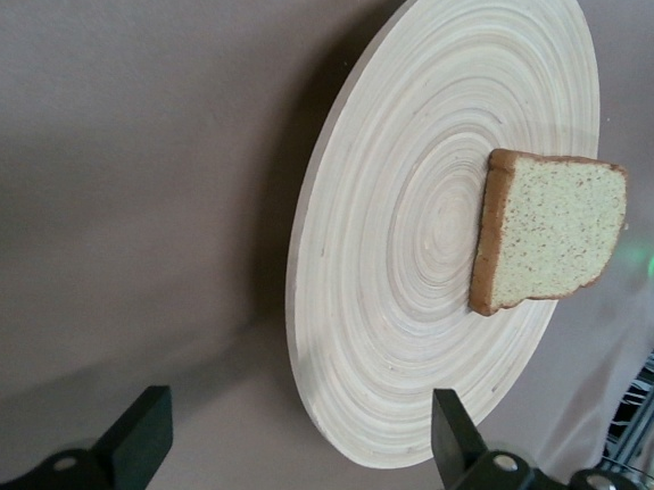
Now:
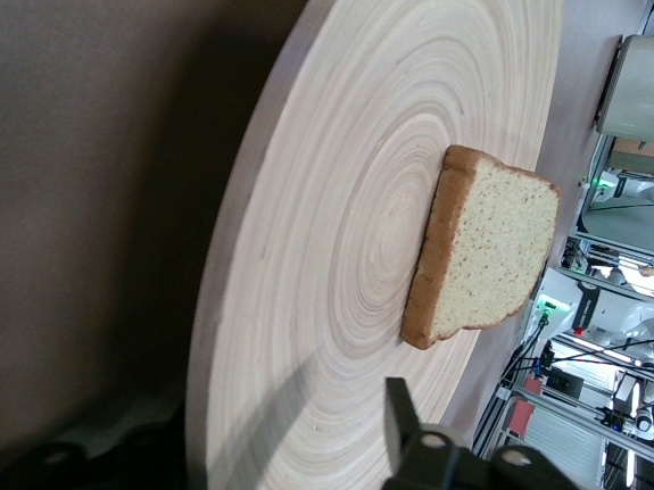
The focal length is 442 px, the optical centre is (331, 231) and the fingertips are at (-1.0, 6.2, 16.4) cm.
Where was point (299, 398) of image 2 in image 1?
[372, 344]
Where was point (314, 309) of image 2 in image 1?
[377, 284]
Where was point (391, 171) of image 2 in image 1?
[433, 181]
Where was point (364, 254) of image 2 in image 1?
[418, 243]
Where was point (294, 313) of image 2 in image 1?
[358, 287]
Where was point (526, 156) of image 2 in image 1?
[584, 142]
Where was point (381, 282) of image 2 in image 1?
[440, 264]
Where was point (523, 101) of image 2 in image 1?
[568, 97]
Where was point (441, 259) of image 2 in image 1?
[494, 242]
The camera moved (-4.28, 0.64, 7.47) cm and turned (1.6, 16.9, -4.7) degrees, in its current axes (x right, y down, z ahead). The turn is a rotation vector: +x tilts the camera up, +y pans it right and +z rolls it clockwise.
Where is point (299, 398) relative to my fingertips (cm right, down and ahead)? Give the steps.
Same point in image 1: (372, 344)
Lens distortion: small
With the camera's turn undone = (372, 344) rotated by (-1.6, -16.9, 4.7) degrees = (230, 357)
Parallax in x = 230 − 299 = -69 px
Pixels from centre = 230 − 331 = -101 px
Depth = (focal length × move right − pixels from centre × move ahead) ÷ parallax = (442 × (-4.28) − (-101) × 7.47) ÷ (-69) = (-1891.76 − (-754.47)) ÷ (-69) = -1137.29 ÷ (-69) = 16.5 cm
Right of the camera = (x − centre x) × depth ÷ focal length = (299 − 331) × 16.5 ÷ 442 = -1.2 cm
Down from the camera = (y − centre y) × depth ÷ focal length = (398 − 231) × 16.5 ÷ 442 = 6.2 cm
Offset = (right, down, depth) − fingertips = (-1.2, 6.2, 16.5) − (-1.0, 6.2, 16.4) = (-0.2, 0.0, 0.1) cm
Is that point where the fingertips would close? yes
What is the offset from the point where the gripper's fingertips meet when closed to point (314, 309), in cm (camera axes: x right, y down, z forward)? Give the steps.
Same point in image 1: (377, 284)
Lens distortion: small
With the camera's turn undone = (377, 284) rotated by (-1.6, -16.9, 4.7) degrees = (240, 296)
Parallax in x = 240 − 314 = -74 px
Pixels from centre = 240 − 331 = -91 px
Depth = (focal length × move right − pixels from centre × move ahead) ÷ parallax = (442 × (-4.28) − (-91) × 7.47) ÷ (-74) = (-1891.76 − (-679.77)) ÷ (-74) = -1211.99 ÷ (-74) = 16.4 cm
Right of the camera = (x − centre x) × depth ÷ focal length = (314 − 331) × 16.4 ÷ 442 = -0.6 cm
Down from the camera = (y − centre y) × depth ÷ focal length = (309 − 231) × 16.4 ÷ 442 = 2.9 cm
Offset = (right, down, depth) − fingertips = (-0.6, 2.9, 16.4) − (-1.0, 6.2, 16.4) = (0.4, -3.3, 0.0) cm
Is that point where the fingertips would close? no
